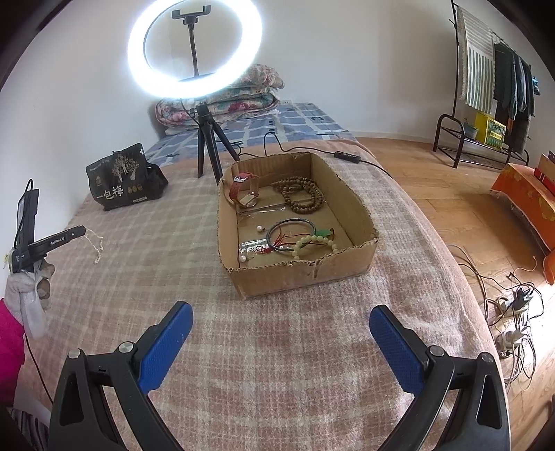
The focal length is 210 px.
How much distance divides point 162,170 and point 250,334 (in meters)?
0.60

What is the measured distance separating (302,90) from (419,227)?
5.066 ft

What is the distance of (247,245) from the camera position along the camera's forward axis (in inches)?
11.81

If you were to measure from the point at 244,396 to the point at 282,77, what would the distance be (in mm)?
1760

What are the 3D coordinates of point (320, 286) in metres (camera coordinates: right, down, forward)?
(0.049, 0.053, 0.246)

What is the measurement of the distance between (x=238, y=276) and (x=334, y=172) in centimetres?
22.1

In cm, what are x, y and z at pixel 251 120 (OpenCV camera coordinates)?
(-15.0, -65.2, 101.4)

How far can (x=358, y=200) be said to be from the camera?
0.846 feet

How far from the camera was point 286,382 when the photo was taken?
170mm

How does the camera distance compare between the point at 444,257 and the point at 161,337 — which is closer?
the point at 161,337

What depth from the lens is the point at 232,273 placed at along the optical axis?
19.4 cm

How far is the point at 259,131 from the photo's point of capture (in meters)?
0.82

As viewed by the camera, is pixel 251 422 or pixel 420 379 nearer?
pixel 420 379

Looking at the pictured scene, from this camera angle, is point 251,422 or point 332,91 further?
point 332,91

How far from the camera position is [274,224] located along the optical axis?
328 mm

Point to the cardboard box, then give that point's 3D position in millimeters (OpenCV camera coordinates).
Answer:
(305,271), at (26, 29, 205)

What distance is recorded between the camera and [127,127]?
0.75 meters

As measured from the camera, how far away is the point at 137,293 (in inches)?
10.13
